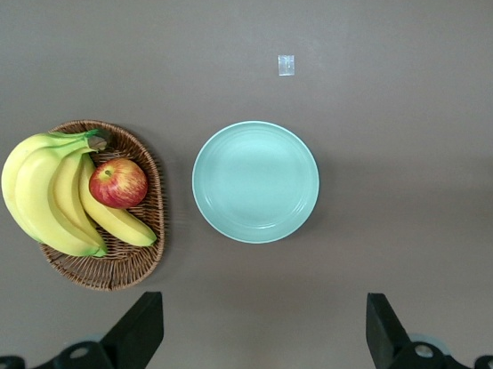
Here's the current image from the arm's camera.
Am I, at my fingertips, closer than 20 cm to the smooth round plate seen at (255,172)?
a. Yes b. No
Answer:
b.
